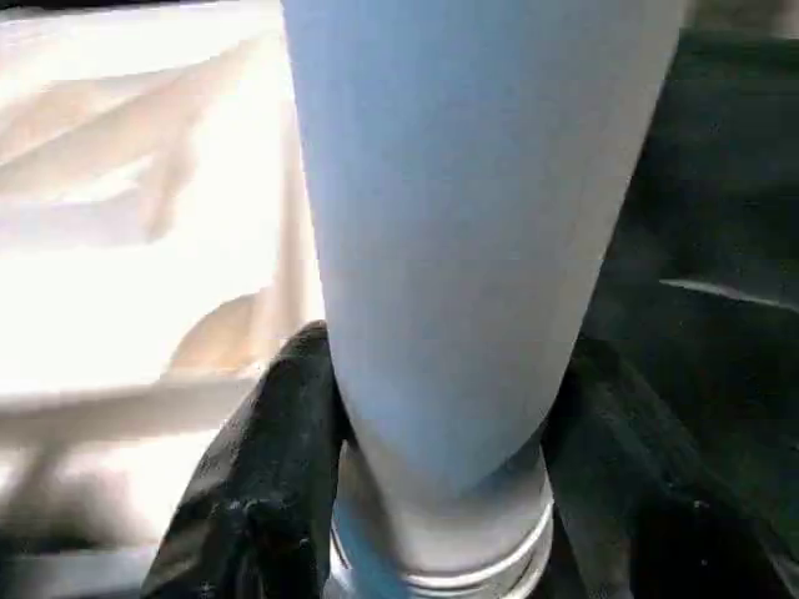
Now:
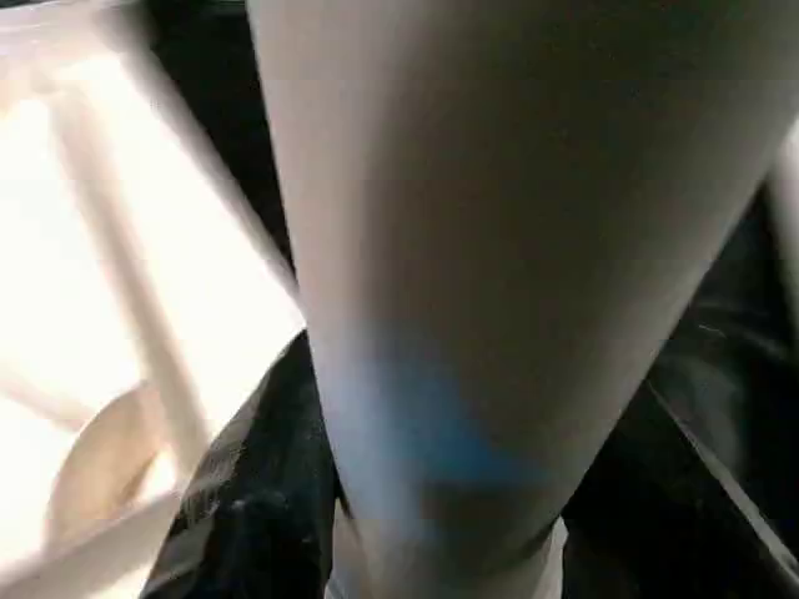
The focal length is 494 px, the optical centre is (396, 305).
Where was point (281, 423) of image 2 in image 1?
on the gripper
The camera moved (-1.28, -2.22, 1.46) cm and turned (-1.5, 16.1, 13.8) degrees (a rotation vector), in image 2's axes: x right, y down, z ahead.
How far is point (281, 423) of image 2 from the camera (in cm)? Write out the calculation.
Match in image 1: it moves with the camera, so can't triangulate
Estimated depth ≈ 7.3 cm
